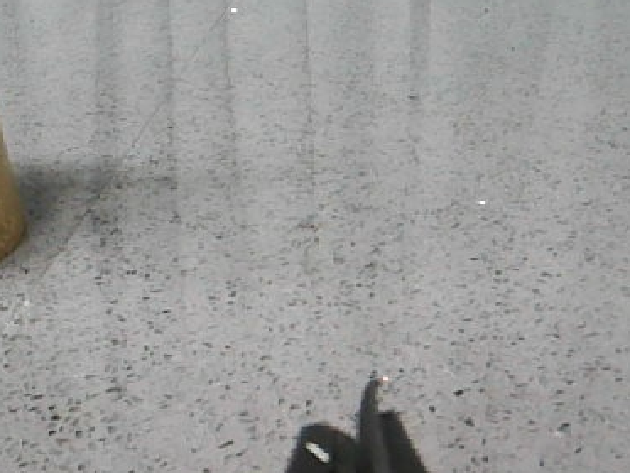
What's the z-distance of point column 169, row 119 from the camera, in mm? 396 mm
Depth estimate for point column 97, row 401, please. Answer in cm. 22 cm
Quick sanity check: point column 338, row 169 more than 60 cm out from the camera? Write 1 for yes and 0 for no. 0
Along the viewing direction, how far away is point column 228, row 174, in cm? 34 cm
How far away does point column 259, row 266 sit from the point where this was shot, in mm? 279 mm
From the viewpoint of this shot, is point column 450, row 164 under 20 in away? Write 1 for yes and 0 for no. 1
